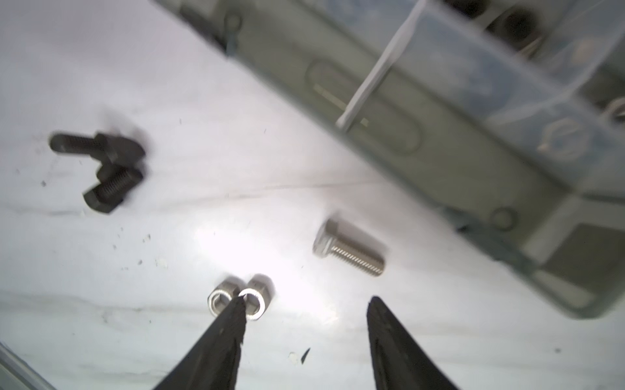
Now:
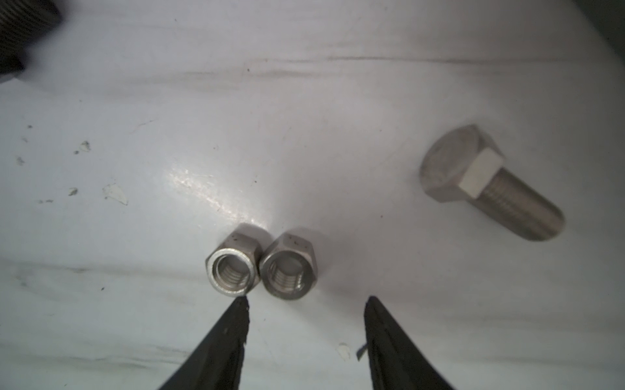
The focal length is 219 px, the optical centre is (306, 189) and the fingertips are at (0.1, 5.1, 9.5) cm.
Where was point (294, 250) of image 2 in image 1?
[253, 289]
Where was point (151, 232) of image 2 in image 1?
[179, 283]
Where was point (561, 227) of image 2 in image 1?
[383, 268]
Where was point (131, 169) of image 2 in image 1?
[170, 248]
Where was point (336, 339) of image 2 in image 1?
[287, 350]
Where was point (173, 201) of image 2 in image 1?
[191, 264]
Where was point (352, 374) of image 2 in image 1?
[300, 375]
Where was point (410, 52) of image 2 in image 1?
[302, 183]
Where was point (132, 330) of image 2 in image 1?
[165, 350]
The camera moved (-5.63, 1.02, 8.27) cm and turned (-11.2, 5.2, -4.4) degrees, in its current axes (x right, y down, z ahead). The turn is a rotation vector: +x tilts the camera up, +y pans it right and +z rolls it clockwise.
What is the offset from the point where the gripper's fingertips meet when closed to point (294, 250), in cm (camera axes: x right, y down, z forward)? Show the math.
Match in image 1: (253, 289)
Lens distortion: small
Without the rotation = (253, 289) rotated by (11.2, -5.2, 4.4) degrees = (230, 238)
Shift in x = 230 − 294 = -64 px
Pixels from centre = 230 − 306 = -76 px
Depth = (focal length × move right − pixels from centre × move ahead) / shift = (219 × (-5.63) − (-76) × 8.27) / (-64) = (-1232.97 − (-628.52)) / (-64) = -604.45 / (-64) = 9.4 cm
Right of the camera ≈ -0.5 cm
Down from the camera ≈ 2.4 cm
From the fingertips = (right, down, depth) − fingertips = (-0.5, 2.4, 9.4) − (0.1, 5.1, 9.5) = (-0.6, -2.7, -0.1) cm
If I closed now, would that point be between the fingertips? no
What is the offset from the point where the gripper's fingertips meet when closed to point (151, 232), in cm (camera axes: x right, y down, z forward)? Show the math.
Match in image 1: (179, 283)
Lens distortion: small
Without the rotation = (179, 283) rotated by (11.2, -5.2, 4.4) degrees = (154, 229)
Shift in x = 154 − 151 = 3 px, too small to triangulate
Depth by eye ≈ 10.9 cm
Right of the camera = (x − centre x) × depth / focal length = (151 − 306) × 10.9 / 219 = -7.7 cm
Down from the camera = (y − centre y) × depth / focal length = (232 − 189) × 10.9 / 219 = 2.1 cm
From the fingertips = (right, down, depth) − fingertips = (-7.7, 2.1, 10.9) − (0.1, 5.1, 9.5) = (-7.8, -3.0, 1.4) cm
If I closed now, would that point be between the fingertips? no
